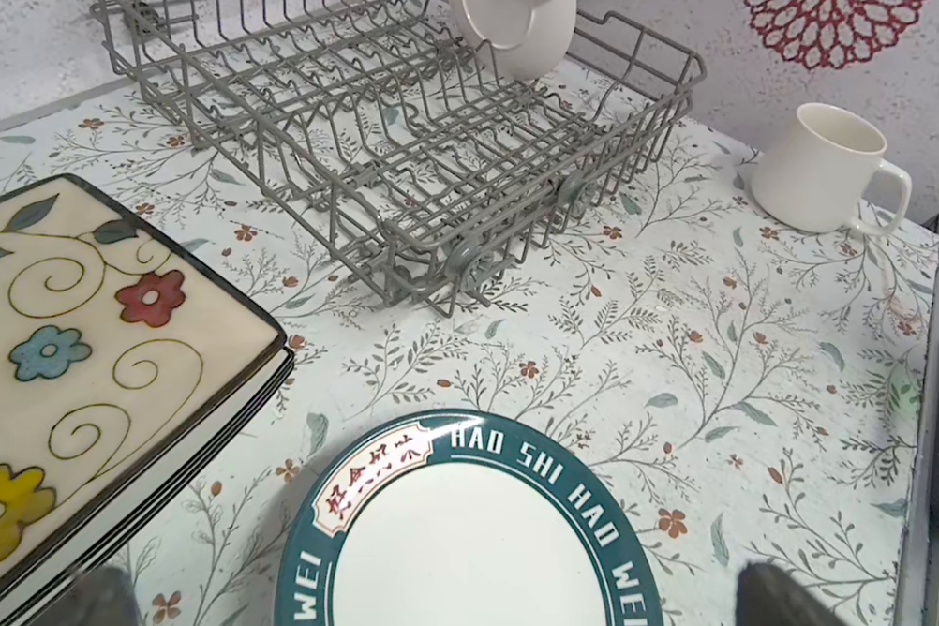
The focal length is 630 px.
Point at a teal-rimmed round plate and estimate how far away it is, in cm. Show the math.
Pixel: (469, 623)
Edge pixels: (275, 609), (660, 609)
Size in the image = 660 - 275 = 385 px
Real size ≈ 18.4 cm
Depth = focal length · real size / size in the image = 630 · 18.4 / 385 = 30.1 cm
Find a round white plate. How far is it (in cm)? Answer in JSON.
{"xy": [525, 25], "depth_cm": 64.5}
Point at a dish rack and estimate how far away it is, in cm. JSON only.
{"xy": [287, 41], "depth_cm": 71.8}
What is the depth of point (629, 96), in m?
0.759
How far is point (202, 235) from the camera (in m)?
0.483
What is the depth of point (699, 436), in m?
0.421
